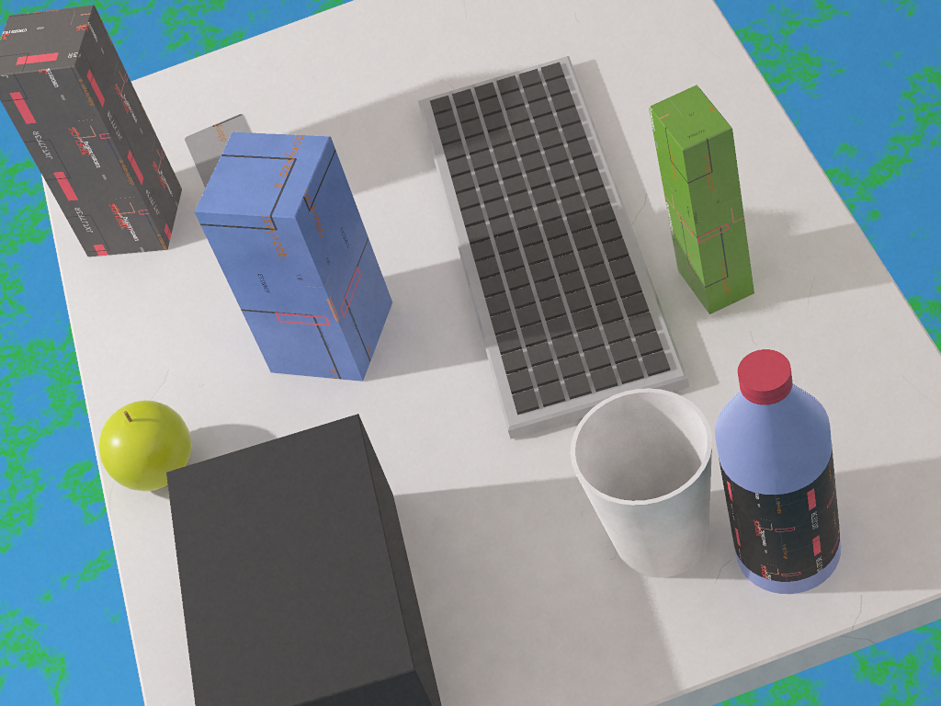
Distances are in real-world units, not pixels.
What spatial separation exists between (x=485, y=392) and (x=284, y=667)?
30.0cm

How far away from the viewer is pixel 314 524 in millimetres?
1121

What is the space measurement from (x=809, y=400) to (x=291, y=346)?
0.422 meters

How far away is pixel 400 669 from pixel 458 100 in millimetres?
572

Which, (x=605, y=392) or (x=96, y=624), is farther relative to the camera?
(x=96, y=624)

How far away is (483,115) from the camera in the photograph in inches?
56.78

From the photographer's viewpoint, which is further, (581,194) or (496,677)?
(581,194)

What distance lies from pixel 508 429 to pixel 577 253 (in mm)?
164

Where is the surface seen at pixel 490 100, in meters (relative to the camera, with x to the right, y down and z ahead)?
(0.016, -0.205, 1.451)

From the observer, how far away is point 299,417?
130.5 cm

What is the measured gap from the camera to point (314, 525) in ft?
3.676

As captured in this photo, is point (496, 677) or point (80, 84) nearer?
point (496, 677)

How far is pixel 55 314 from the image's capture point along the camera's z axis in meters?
2.646

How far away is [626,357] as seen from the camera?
49.42 inches

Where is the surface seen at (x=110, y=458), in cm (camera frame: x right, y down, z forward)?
(-25.3, 7.4, 125.4)

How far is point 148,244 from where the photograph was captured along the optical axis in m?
1.441

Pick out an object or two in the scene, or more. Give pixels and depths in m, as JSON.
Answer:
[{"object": "cup", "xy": [647, 465], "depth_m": 1.168}, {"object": "bottle", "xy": [778, 478], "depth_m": 1.032}]

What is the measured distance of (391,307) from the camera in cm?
135.4
